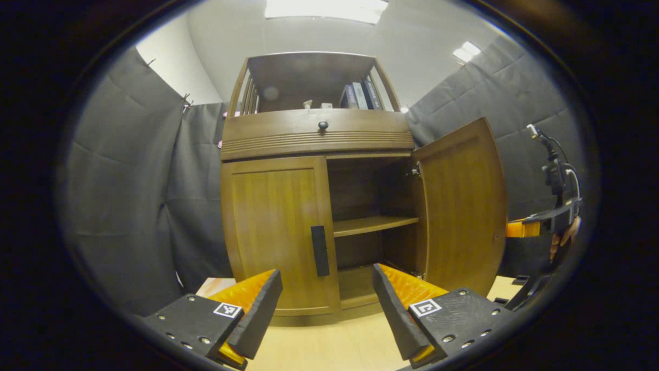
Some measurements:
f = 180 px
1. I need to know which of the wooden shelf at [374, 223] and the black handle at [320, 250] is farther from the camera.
the wooden shelf
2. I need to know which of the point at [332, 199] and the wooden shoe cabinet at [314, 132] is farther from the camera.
the point at [332, 199]
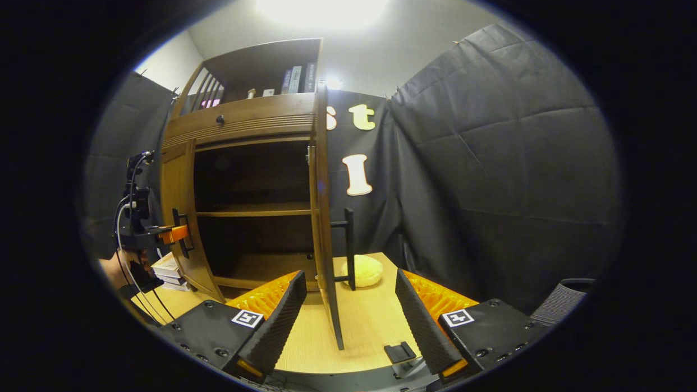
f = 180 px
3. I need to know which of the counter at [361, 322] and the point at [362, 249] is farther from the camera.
the point at [362, 249]
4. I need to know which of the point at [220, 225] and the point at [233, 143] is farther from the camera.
the point at [220, 225]
